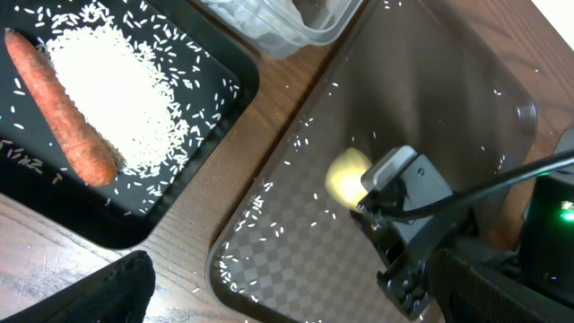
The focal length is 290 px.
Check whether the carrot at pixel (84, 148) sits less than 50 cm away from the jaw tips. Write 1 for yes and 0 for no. 1
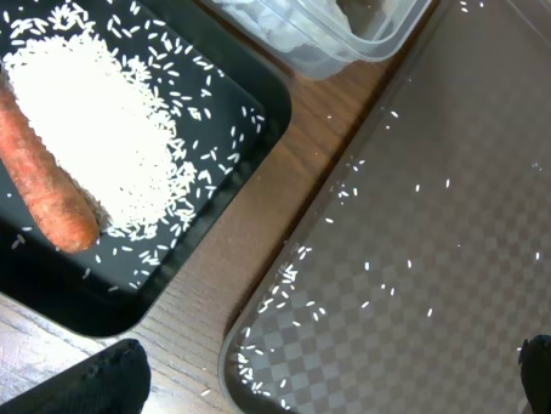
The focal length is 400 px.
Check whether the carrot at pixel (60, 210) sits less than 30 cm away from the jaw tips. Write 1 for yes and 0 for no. 1
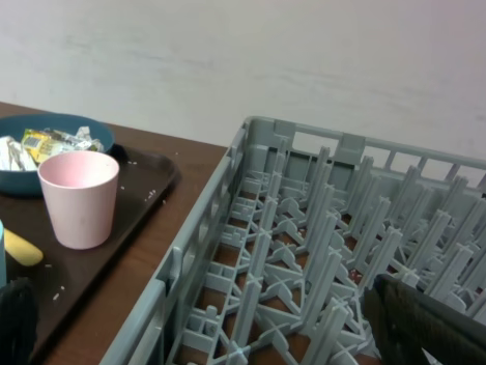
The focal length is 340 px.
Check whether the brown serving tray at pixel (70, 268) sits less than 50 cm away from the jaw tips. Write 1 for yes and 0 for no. 1
